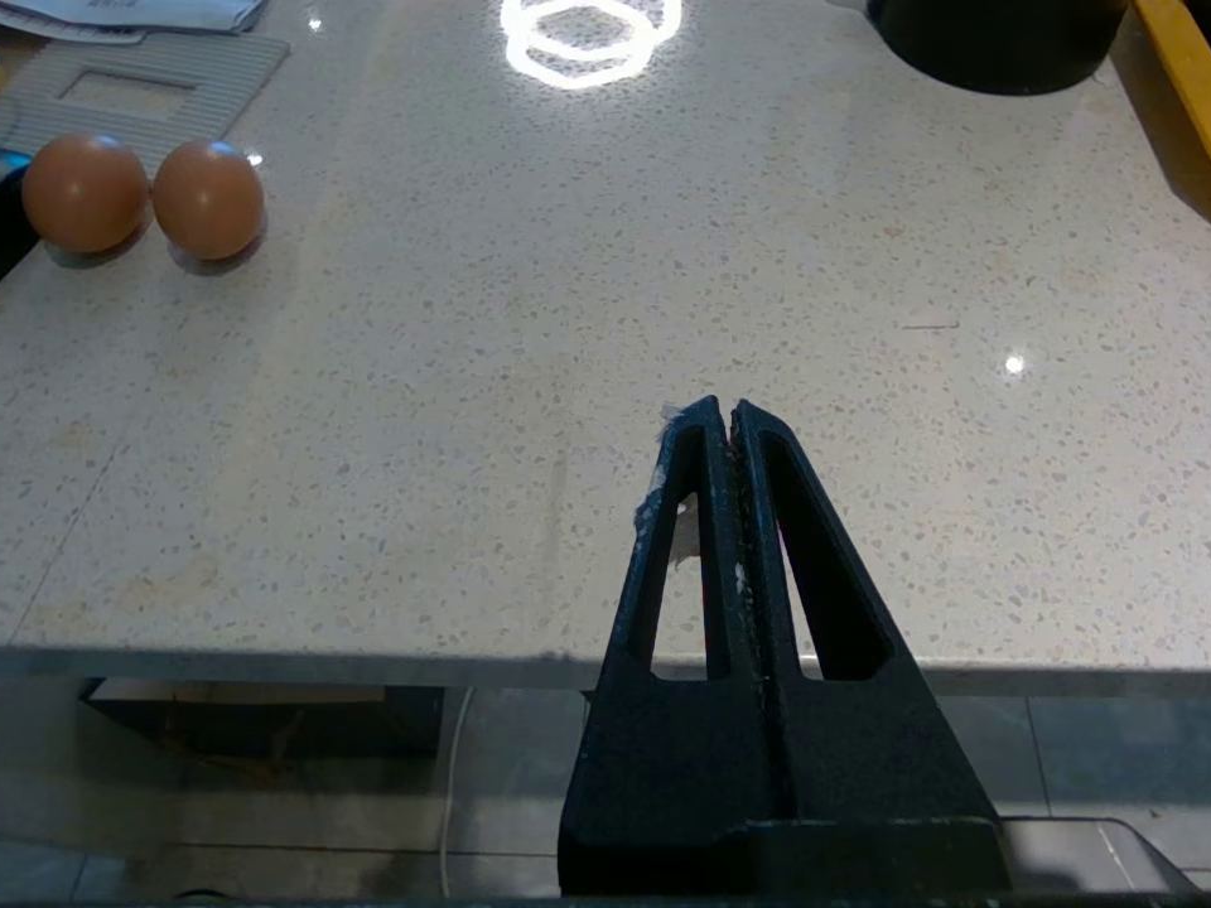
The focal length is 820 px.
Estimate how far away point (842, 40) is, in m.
0.47
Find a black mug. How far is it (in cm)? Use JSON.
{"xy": [994, 46], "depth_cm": 43.0}
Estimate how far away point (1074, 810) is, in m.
1.04
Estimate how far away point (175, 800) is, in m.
1.06
